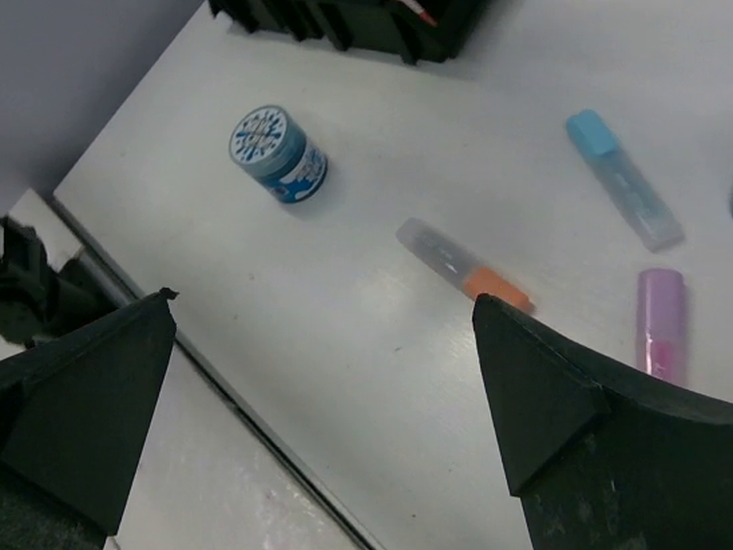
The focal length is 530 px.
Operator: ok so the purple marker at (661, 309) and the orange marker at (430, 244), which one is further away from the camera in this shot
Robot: The orange marker.
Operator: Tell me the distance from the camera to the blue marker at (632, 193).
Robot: 349mm.
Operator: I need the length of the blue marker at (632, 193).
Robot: 114mm.
